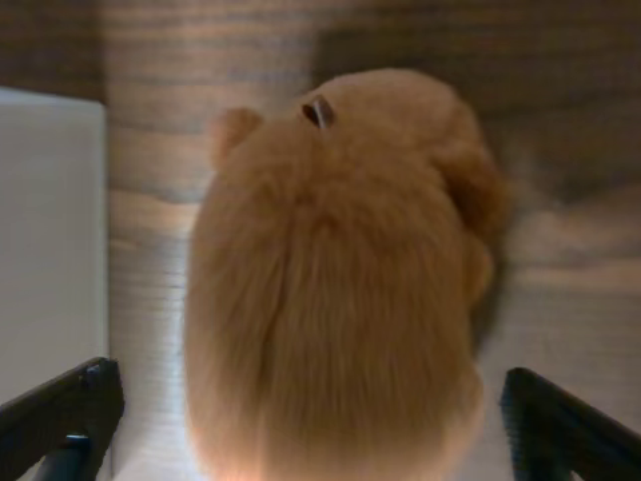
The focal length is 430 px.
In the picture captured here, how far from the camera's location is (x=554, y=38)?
0.419ft

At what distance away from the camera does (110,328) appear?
0.19 metres

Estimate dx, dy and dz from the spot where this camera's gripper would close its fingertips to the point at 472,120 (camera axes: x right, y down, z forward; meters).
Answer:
(0.050, -0.072, 0.041)

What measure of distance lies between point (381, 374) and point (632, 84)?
0.371ft

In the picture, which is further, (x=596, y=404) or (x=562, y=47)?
(x=596, y=404)

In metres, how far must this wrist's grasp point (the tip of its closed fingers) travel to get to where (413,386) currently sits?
0.02

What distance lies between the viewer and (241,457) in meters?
0.09

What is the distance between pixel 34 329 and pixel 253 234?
10.2 cm

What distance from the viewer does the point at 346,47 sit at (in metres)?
0.14

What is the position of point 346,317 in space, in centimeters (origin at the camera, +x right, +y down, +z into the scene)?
(0.6, 1.7, 9.6)

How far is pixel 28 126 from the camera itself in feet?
0.47

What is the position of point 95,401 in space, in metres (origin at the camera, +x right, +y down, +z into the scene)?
(-0.045, 0.033, 0.086)

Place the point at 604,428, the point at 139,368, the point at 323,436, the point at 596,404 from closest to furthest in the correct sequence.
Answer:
the point at 604,428 → the point at 323,436 → the point at 596,404 → the point at 139,368

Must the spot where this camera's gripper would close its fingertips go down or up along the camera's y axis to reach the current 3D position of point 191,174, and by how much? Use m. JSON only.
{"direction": "up", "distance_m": 0.059}

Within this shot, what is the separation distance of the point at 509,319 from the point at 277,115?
0.11 metres

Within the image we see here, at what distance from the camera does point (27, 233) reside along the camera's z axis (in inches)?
5.65

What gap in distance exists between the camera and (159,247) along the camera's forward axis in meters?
0.17

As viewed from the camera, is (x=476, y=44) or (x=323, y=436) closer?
(x=323, y=436)

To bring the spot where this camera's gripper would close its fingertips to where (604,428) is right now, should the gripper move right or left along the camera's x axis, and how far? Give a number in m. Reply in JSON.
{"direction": "right", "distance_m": 0.047}

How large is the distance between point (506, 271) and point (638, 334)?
0.159ft

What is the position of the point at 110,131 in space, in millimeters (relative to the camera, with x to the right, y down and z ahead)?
(-79, -41, 161)

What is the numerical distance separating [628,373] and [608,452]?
112 mm

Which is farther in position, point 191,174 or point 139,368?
point 139,368

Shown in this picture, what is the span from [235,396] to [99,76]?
0.13m

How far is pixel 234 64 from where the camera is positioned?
146 millimetres

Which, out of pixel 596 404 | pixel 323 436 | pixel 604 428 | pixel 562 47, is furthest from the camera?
pixel 596 404

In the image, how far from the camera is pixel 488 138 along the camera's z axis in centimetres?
13.8
